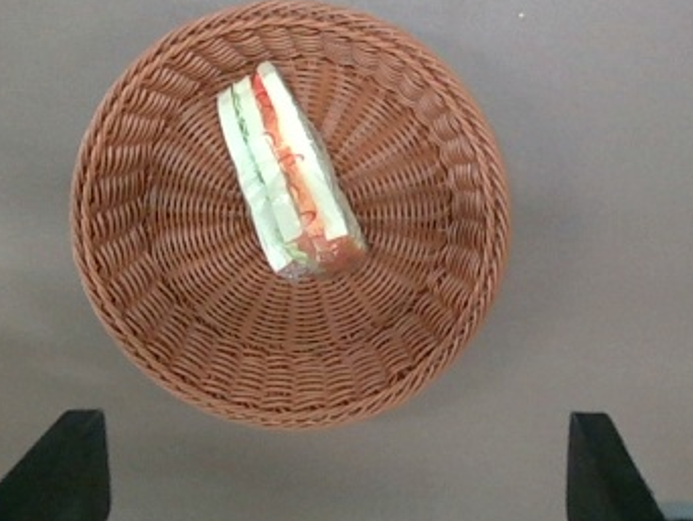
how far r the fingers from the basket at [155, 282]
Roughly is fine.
44 cm
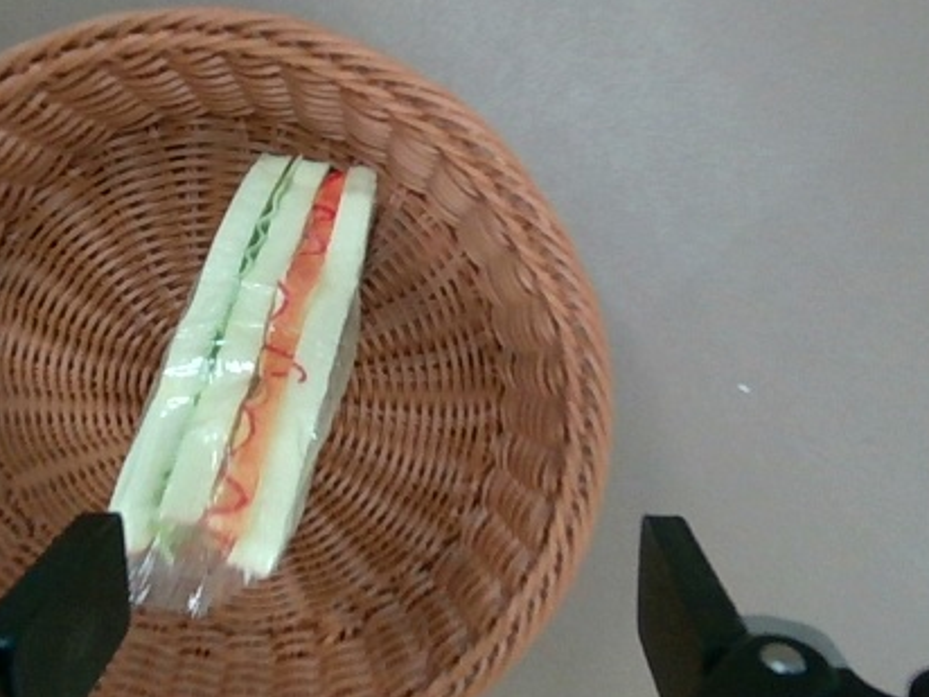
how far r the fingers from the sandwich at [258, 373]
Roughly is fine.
11 cm
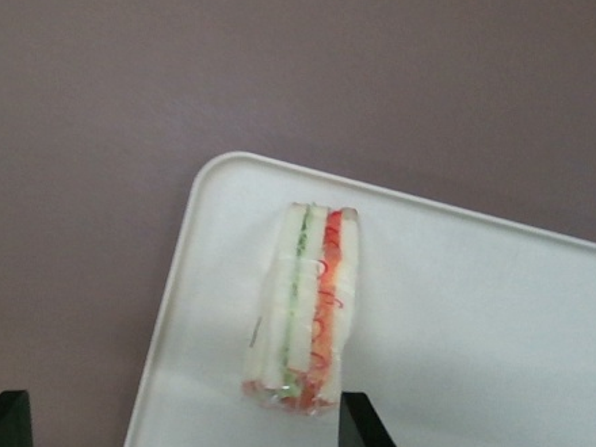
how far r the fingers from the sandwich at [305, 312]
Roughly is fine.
15 cm
